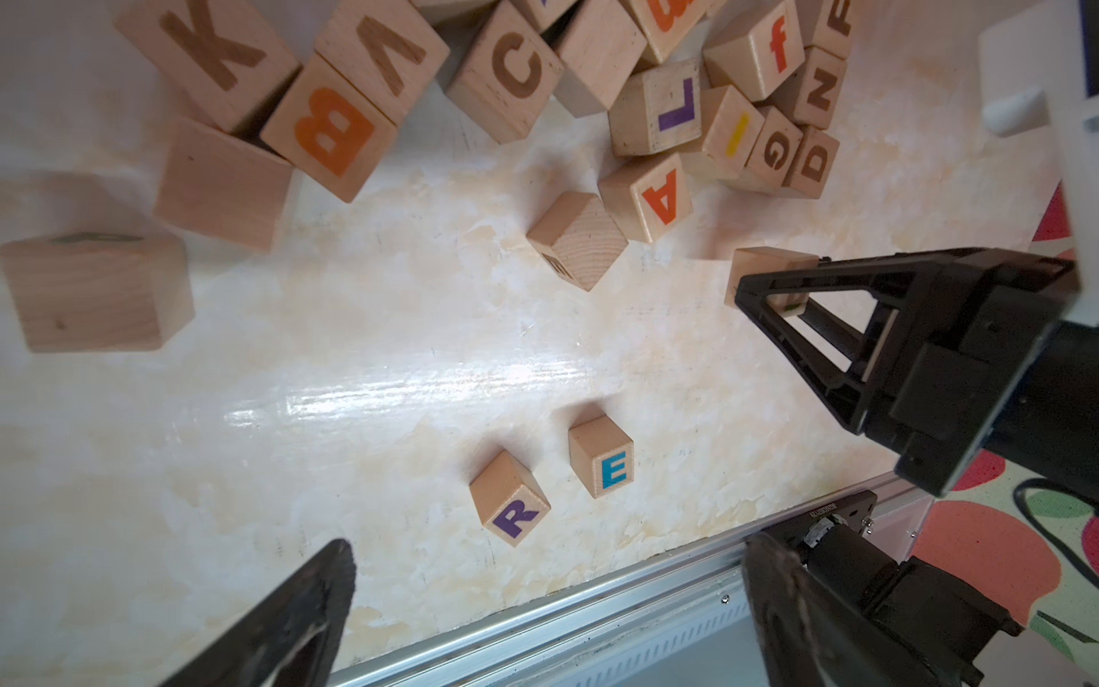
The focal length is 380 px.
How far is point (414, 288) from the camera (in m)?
0.17
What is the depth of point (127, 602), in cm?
16.8
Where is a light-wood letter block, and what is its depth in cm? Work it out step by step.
Location: (509, 499)
Opposite edges: (481, 473), (534, 526)
Size in pixels = √((534 − 481)² + (526 − 473)²) = 75 px
Physical size ≈ 4.0 cm
Depth = focal length × physical size ÷ size in pixels = 380 × 4.0 ÷ 75 = 20.3 cm
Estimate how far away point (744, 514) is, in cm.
35.8
